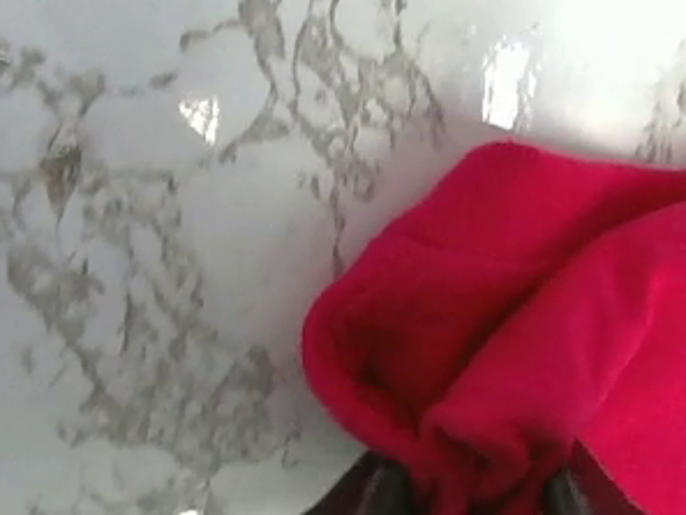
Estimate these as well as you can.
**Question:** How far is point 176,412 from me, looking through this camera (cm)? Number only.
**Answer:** 13.1

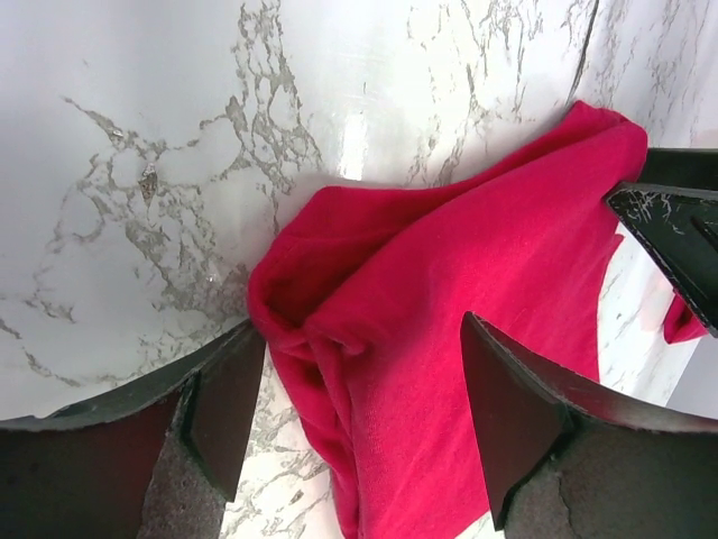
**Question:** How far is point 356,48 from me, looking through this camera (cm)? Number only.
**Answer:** 13.2

